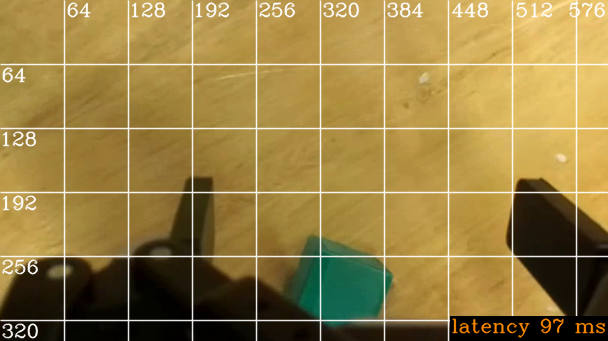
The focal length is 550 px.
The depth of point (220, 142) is 24.7 cm.
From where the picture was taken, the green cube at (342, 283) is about 22.9 cm away.
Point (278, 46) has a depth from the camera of 24.6 cm.
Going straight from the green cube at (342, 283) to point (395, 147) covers 7.0 cm.
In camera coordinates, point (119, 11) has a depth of 23.4 cm.
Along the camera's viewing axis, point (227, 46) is 24.2 cm out.
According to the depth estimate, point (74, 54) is 23.3 cm from the camera.
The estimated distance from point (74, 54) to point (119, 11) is 2.7 cm.
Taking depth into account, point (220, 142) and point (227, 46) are 4.3 cm apart.
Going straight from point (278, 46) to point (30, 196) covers 12.9 cm.
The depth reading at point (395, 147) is 25.9 cm.
